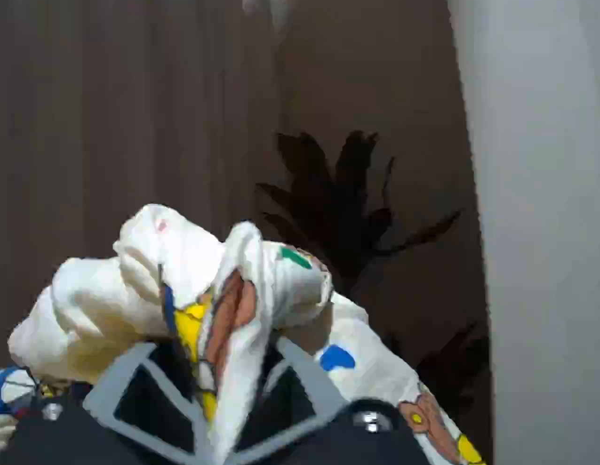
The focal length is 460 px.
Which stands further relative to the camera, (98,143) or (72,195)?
(98,143)

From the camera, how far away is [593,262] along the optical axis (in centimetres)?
73.4

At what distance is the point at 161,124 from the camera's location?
3.687ft

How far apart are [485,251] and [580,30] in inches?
15.89

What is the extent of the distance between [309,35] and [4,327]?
4.731 feet

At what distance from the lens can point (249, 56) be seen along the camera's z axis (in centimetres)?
153.0

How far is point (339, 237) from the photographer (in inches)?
47.95

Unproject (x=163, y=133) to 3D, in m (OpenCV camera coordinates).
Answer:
(-0.345, -0.253, 1.129)

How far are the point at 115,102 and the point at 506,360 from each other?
94.9 cm

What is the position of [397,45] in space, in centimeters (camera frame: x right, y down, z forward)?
(34.8, -63.9, 156.3)

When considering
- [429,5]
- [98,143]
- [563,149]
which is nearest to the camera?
[563,149]

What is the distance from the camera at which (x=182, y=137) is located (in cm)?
118.2

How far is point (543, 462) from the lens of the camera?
2.473 ft

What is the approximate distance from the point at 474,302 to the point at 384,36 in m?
0.933

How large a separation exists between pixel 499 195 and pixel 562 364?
0.289m

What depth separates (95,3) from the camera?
37.91 inches

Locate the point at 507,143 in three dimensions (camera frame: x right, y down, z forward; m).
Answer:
(0.354, -0.148, 0.791)

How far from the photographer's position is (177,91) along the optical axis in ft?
3.906

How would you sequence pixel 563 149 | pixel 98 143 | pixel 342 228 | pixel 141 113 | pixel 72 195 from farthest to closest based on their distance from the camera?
pixel 342 228
pixel 141 113
pixel 98 143
pixel 72 195
pixel 563 149

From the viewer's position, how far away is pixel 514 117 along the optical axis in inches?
30.89

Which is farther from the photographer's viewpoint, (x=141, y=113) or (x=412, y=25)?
(x=412, y=25)

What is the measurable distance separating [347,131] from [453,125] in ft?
1.107

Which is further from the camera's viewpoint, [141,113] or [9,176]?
[141,113]
